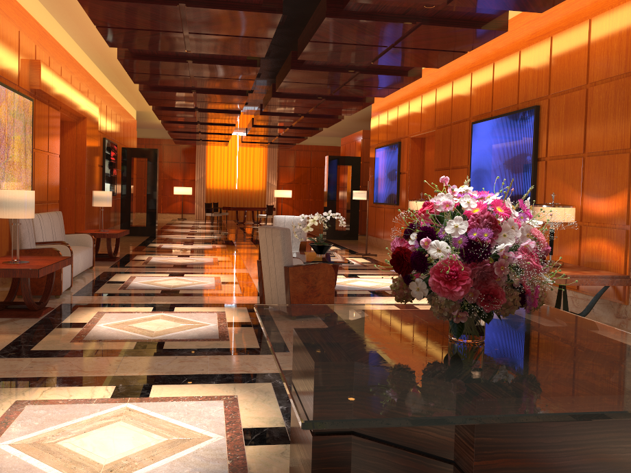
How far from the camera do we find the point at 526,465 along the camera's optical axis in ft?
5.90

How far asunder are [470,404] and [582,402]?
1.09 feet

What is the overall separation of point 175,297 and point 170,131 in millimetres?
14012

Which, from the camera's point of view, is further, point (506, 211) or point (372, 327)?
point (372, 327)

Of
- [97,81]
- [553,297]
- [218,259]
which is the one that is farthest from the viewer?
[97,81]

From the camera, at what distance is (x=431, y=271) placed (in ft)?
7.23

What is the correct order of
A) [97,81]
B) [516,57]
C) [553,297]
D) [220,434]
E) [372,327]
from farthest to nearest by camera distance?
[97,81], [516,57], [553,297], [220,434], [372,327]

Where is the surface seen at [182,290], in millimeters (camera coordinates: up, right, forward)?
(-711, -1755, 8030)

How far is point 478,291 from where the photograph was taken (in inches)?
87.6

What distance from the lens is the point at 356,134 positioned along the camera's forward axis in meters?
20.9

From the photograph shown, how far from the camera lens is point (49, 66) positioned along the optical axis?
9.75 meters

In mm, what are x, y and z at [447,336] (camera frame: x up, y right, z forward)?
(-409, 537, 2500)

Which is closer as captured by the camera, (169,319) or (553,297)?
(169,319)

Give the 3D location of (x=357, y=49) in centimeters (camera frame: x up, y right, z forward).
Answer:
(251, 56, 808)

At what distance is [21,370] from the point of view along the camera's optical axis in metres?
4.32

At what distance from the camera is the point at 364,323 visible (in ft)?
8.91

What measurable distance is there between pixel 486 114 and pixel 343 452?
8.40 meters

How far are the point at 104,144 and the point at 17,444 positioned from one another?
12.8 metres

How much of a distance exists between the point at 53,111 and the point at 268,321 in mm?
8829

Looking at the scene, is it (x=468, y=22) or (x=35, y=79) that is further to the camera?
(x=35, y=79)

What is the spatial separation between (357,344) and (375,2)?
5030 millimetres

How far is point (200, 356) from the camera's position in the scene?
4.85 metres

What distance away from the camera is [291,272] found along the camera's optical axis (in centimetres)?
617
